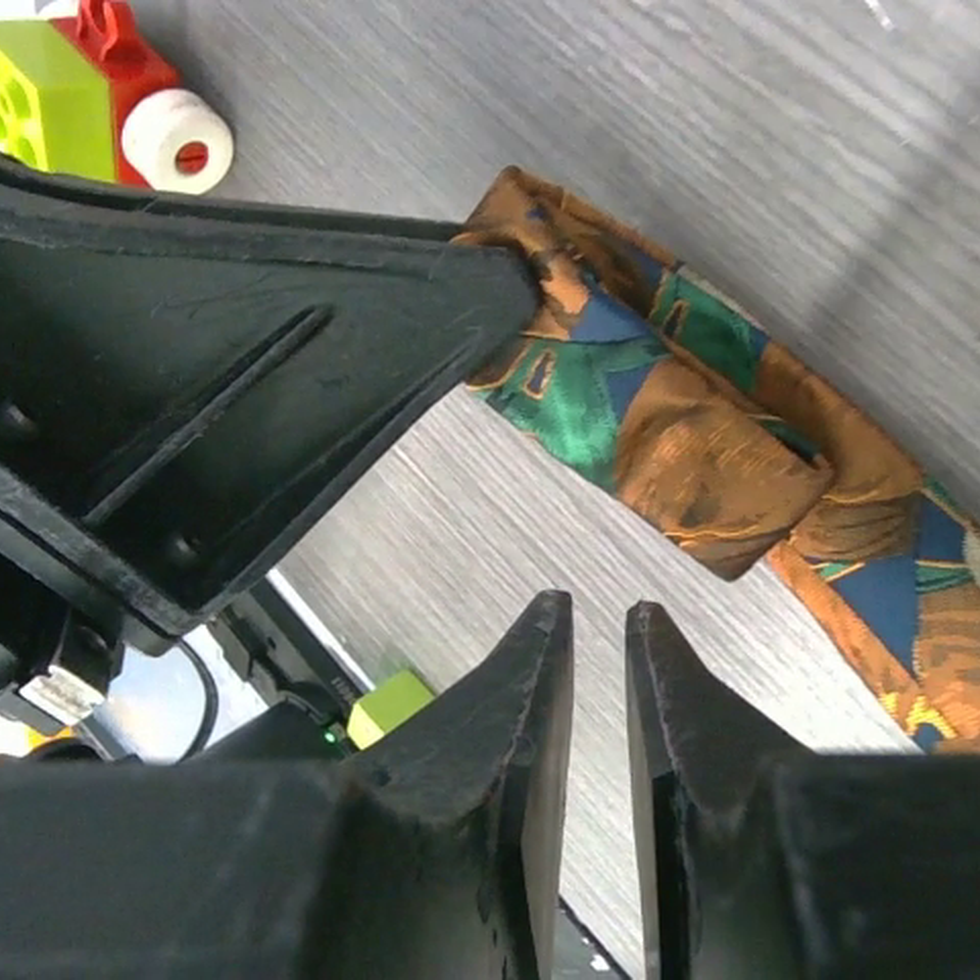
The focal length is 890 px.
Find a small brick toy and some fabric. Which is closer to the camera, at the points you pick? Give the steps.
Small brick toy: pixel (86, 111), depth ≈ 23.0 cm
Fabric: pixel (646, 378), depth ≈ 15.4 cm
Compare the depths: 15.4 < 23.0
Closer to the camera: fabric
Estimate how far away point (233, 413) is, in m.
0.141
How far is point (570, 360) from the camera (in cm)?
15.8
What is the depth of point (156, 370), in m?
0.133
